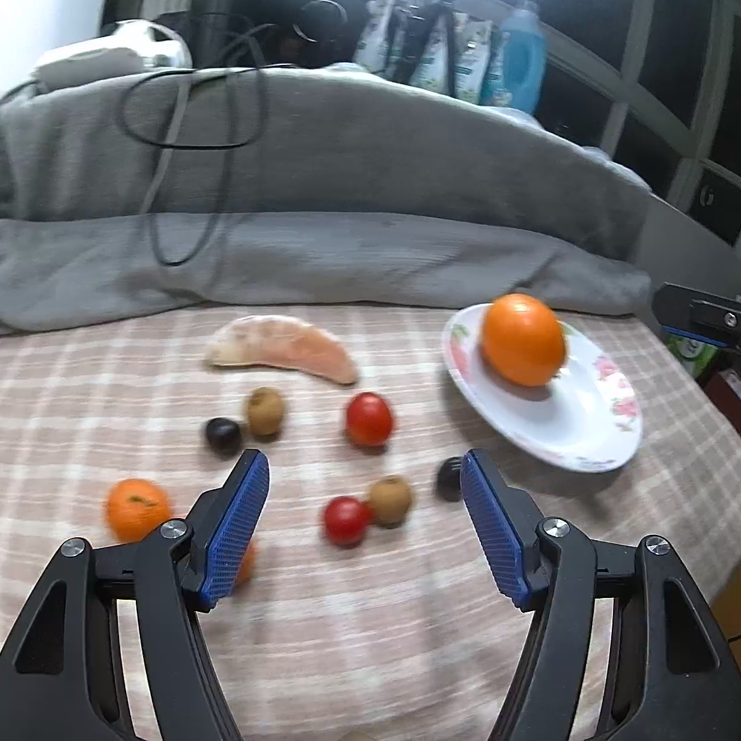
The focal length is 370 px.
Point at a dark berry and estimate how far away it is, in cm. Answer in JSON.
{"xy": [223, 436], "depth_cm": 19.3}
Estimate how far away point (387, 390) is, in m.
0.264
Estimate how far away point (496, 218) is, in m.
0.374
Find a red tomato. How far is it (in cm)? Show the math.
Position in the image: (366, 414)
Edge pixels: (369, 392), (369, 446)
Apparent size = 446 - 392 = 54 px
True size ~ 3.2 cm
Distance = focal length * true size / apparent size = 370 * 3.2 / 54 = 21.9 cm
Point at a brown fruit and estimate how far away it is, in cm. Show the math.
Position in the image: (390, 495)
Edge pixels: (371, 509), (412, 491)
Apparent size = sqrt((412 - 371)**2 + (509 - 491)**2) = 45 px
True size ~ 2.3 cm
Distance = focal length * true size / apparent size = 370 * 2.3 / 45 = 18.9 cm
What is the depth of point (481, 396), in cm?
25.4
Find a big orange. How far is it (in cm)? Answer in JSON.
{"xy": [523, 343], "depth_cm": 24.8}
